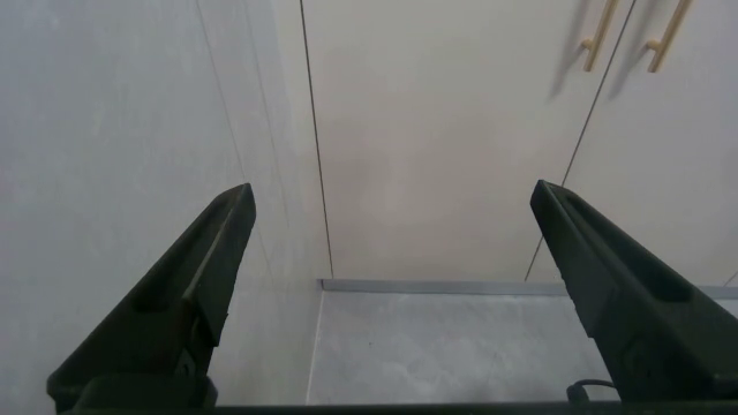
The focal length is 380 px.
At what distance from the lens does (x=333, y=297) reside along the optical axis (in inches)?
33.35

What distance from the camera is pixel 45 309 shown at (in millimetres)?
140

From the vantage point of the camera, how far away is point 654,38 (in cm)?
44.5

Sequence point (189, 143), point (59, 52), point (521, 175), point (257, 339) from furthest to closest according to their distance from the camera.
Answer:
point (521, 175) → point (257, 339) → point (189, 143) → point (59, 52)

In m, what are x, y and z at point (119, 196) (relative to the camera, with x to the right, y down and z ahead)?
(-0.117, -0.007, 0.176)

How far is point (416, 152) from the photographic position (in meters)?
0.548

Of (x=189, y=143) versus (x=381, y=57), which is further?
(x=381, y=57)

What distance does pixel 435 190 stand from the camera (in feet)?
1.958

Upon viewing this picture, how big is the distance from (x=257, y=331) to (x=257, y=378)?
0.057 metres

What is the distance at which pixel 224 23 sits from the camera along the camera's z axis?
0.279 metres

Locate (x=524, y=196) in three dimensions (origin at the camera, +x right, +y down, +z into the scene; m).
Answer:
(0.258, -0.025, 0.616)

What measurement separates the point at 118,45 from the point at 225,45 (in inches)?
4.79

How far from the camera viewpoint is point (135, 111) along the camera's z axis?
0.183m

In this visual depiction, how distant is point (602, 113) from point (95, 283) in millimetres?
584

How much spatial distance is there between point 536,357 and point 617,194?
366 mm

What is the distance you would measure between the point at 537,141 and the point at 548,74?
10.1cm

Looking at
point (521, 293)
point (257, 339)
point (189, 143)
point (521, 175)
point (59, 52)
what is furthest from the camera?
point (521, 293)

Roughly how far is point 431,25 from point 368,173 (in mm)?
223

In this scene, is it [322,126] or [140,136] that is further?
[322,126]

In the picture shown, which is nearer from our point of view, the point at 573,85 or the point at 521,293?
the point at 573,85

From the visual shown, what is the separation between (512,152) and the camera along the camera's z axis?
55.2cm

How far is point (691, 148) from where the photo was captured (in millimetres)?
544

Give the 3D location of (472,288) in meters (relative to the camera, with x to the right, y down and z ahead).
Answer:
(0.239, 0.176, 0.857)
